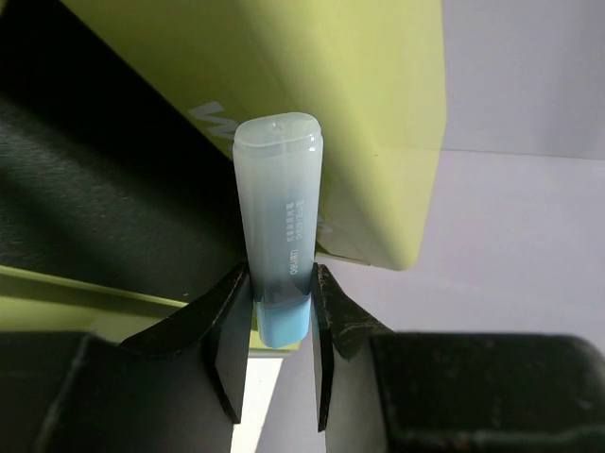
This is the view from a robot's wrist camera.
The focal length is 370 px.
* **the marker measured width:** 2.4cm
* **closest to lens, the marker or the chest:** the marker
